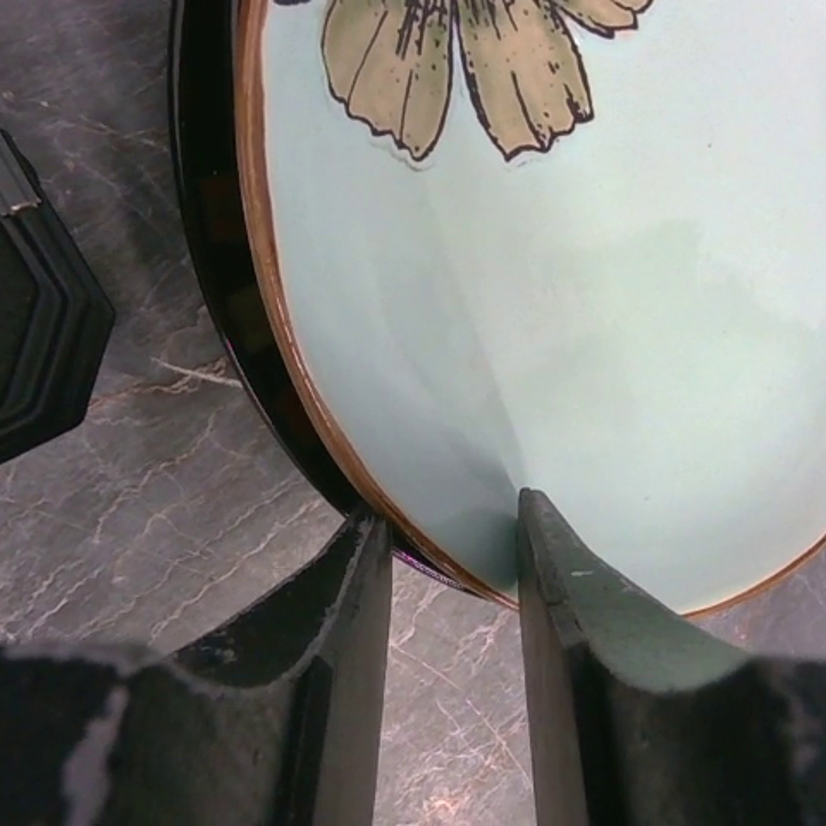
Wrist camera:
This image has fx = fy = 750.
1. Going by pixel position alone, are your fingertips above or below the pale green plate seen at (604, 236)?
below
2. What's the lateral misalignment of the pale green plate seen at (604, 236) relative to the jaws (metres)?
right: 0.032 metres
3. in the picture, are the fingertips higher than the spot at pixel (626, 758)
yes
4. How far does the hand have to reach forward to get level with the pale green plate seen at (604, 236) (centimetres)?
~5.7 centimetres
